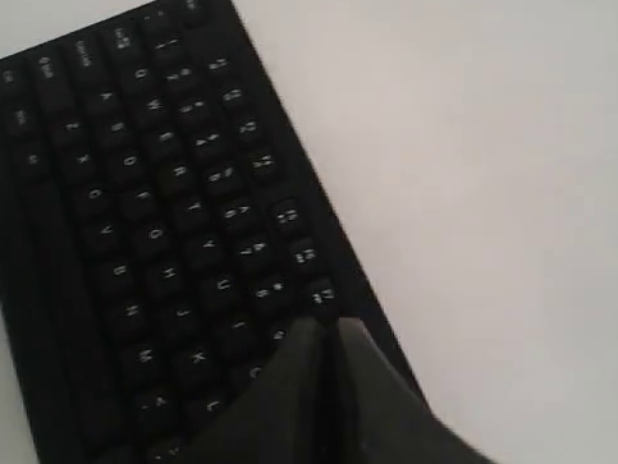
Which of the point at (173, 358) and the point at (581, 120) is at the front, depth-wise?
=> The point at (173, 358).
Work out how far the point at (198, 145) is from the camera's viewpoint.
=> 282 millimeters.
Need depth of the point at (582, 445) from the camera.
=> 253 millimeters.
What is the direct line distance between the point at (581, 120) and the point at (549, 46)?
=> 44 millimeters.
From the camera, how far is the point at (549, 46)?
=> 315 millimeters.
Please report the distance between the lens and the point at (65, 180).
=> 281 millimeters.
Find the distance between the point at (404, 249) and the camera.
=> 282 millimeters.
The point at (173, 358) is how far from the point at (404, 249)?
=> 110 millimeters.
